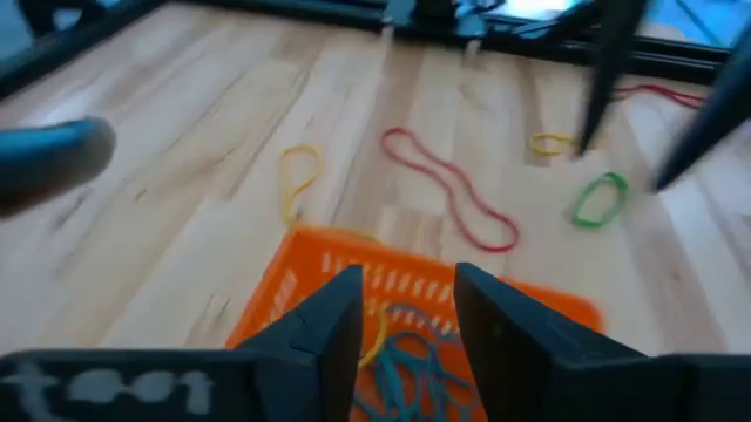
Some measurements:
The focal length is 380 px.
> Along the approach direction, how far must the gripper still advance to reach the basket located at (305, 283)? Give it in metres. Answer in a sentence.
Moving straight along its axis, the tool tip reaches the level of the basket located at (305, 283) after 0.086 metres.
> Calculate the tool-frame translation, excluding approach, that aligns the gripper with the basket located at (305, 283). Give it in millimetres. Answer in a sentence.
Aligning the claw with the basket located at (305, 283) in the gripper frame takes 50 millimetres to the left and 50 millimetres down.
